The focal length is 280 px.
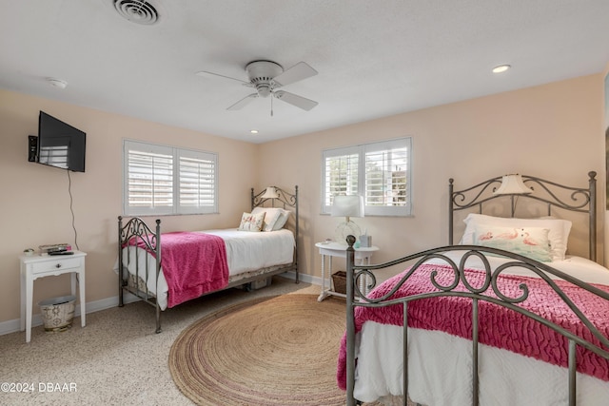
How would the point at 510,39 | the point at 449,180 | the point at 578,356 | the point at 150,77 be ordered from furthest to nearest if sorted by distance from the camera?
the point at 449,180, the point at 150,77, the point at 510,39, the point at 578,356

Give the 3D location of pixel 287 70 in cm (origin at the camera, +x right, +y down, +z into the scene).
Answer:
(-12, -92, 198)

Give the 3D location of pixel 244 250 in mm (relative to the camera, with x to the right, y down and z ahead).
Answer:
(-762, 600, 3568)

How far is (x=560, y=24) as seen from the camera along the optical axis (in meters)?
1.80

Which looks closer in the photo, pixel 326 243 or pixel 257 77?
pixel 257 77

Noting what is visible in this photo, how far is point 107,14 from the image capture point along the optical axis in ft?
5.56

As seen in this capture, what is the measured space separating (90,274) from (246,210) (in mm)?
2430

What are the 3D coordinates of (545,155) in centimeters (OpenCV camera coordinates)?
(232, -46, 272)

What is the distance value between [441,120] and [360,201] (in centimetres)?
132

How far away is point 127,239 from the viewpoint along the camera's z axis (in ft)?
11.3

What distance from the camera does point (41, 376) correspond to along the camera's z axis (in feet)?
6.81

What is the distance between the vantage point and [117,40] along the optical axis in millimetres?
1962

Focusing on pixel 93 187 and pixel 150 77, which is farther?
pixel 93 187

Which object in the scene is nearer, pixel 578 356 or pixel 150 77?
pixel 578 356

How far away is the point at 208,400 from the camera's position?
1.82 m

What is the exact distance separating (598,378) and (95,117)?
454cm

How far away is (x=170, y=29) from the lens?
6.01ft

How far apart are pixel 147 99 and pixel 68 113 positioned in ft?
3.23

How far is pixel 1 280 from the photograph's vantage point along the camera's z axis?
9.20 ft

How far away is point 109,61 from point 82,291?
2.22 m

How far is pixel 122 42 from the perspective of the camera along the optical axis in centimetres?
198

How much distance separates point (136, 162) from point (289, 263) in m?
2.54

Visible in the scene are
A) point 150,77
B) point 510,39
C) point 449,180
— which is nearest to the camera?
point 510,39
